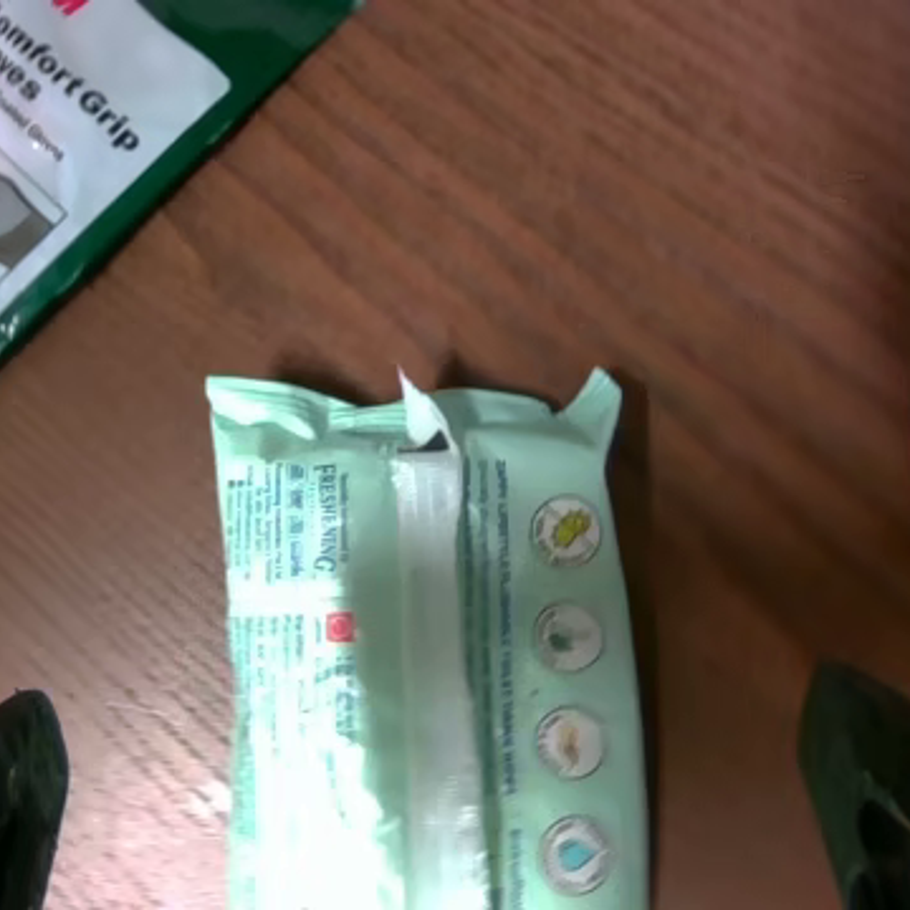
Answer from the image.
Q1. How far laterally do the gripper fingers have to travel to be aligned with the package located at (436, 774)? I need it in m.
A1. right 0.004 m

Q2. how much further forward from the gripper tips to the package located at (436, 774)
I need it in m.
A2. around 0.033 m

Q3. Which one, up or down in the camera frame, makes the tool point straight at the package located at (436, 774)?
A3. down

